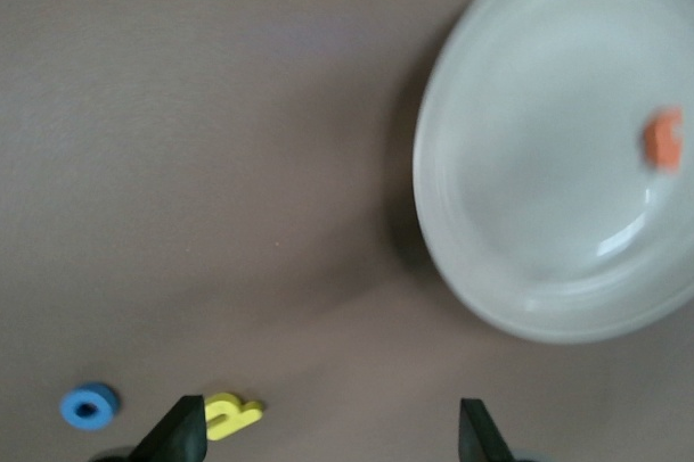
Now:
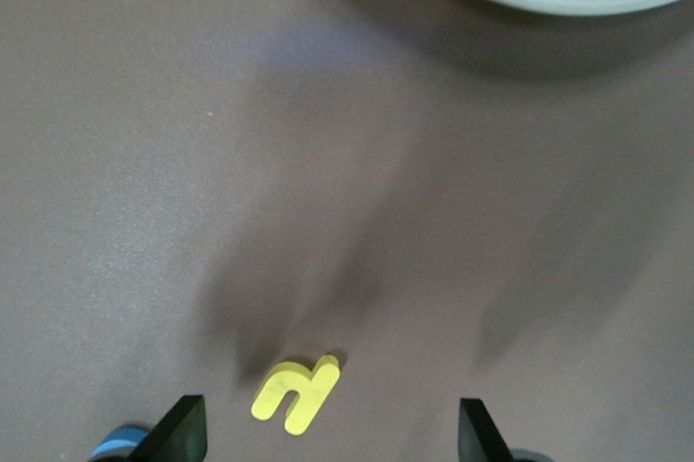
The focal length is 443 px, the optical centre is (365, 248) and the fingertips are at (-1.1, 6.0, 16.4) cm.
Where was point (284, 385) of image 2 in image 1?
[222, 409]
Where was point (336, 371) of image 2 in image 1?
[259, 414]
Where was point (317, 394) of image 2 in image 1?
[239, 422]
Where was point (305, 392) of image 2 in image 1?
[232, 418]
